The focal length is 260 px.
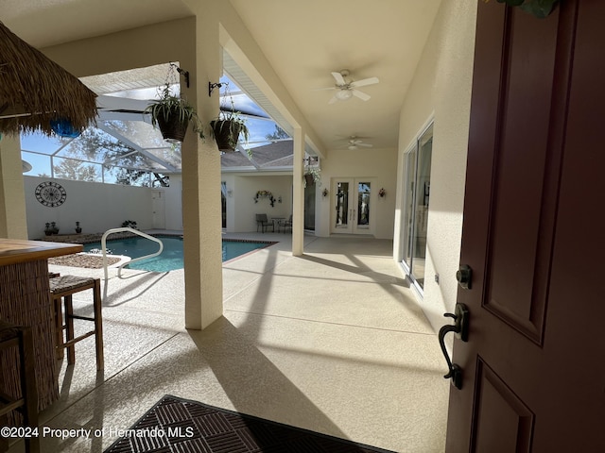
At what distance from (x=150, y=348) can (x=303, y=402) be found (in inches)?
52.1

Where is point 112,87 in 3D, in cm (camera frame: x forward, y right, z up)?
(285, -204, 150)

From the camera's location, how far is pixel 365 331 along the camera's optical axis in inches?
96.9

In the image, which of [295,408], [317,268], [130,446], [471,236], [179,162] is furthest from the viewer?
[179,162]

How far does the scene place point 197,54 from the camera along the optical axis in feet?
7.22

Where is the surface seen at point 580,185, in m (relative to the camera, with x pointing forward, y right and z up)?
(0.50, 0.53, 0.08)

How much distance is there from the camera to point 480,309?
807 mm

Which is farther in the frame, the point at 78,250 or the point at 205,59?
the point at 205,59

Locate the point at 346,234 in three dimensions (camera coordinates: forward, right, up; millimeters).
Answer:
(9477, 1579, -289)

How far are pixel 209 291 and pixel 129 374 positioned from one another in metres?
0.86

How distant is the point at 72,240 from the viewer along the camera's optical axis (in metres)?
8.34

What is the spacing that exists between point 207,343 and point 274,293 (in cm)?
131

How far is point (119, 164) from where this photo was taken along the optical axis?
10766mm

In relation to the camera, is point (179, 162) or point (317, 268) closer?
point (317, 268)

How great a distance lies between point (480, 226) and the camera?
83 centimetres

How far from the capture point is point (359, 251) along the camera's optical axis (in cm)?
664

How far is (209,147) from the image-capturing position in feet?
7.99

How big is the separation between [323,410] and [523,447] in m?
1.13

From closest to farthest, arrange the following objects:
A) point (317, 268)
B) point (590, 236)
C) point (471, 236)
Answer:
point (590, 236)
point (471, 236)
point (317, 268)

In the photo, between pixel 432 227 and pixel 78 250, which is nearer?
pixel 78 250

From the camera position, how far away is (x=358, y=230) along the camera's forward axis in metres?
9.38

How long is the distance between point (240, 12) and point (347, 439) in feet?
12.3

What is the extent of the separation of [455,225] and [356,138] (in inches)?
243
